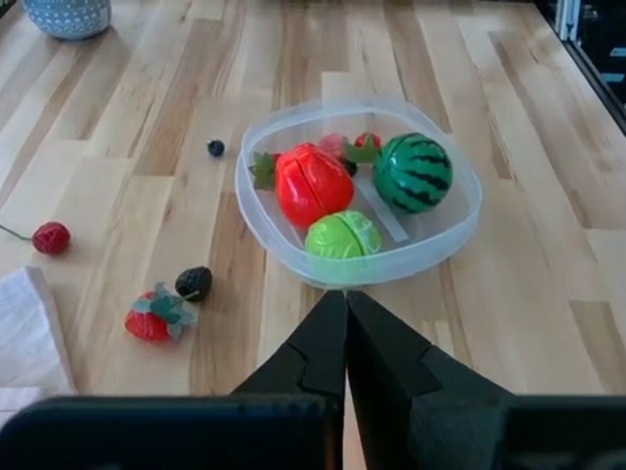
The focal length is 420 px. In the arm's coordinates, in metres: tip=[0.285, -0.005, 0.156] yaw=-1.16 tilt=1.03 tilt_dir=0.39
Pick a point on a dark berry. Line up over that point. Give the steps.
Dark berry: pixel (193, 281)
Spot straight below the gripper: (323, 460)
Error right in the image: about -0.090 m
Error up in the image: about 0.108 m
Image right, in the arm's axes = (cos(yaw), sin(yaw)) = (cos(-1.16), sin(-1.16)) = (0.399, -0.917)
Image up, in the arm's axes = (-sin(yaw), cos(yaw)) = (0.917, 0.399)
Move = error right * image right + error up * image up = -0.090 * (0.399, -0.917) + 0.108 * (0.917, 0.399) = (0.063, 0.126) m
Target = tip + move = (0.285, -0.005) + (0.063, 0.126) = (0.348, 0.121) m
Distance to move = sqrt(0.063^2 + 0.126^2) = 0.141 m
Lined up before moving (within 0.02 m)? 0.141 >= 0.02, so no
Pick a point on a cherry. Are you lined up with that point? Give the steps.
Cherry: pixel (51, 236)
Spot straight below the gripper: (323, 460)
Error right in the image: about -0.204 m
Error up in the image: about 0.143 m
Image right, in the arm's axes = (cos(yaw), sin(yaw)) = (cos(-1.16), sin(-1.16)) = (0.399, -0.917)
Image up, in the arm's axes = (-sin(yaw), cos(yaw)) = (0.917, 0.399)
Move = error right * image right + error up * image up = -0.204 * (0.399, -0.917) + 0.143 * (0.917, 0.399) = (0.050, 0.244) m
Target = tip + move = (0.285, -0.005) + (0.050, 0.244) = (0.335, 0.239) m
Distance to move = sqrt(0.050^2 + 0.244^2) = 0.249 m
Lined up (within 0.02 m)? 0.249 >= 0.02, so no
